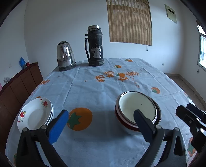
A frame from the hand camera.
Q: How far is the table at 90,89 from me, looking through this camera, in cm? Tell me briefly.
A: The table at 90,89 is at a depth of 36.7 cm.
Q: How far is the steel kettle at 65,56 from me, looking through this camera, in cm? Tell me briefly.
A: The steel kettle at 65,56 is at a depth of 56.1 cm.
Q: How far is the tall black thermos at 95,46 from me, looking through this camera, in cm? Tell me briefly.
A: The tall black thermos at 95,46 is at a depth of 52.5 cm.
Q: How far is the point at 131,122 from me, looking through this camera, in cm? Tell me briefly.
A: The point at 131,122 is at a depth of 13.9 cm.
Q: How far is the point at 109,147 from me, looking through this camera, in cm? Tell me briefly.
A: The point at 109,147 is at a depth of 15.6 cm.
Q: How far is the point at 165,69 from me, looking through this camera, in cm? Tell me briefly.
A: The point at 165,69 is at a depth of 196.7 cm.
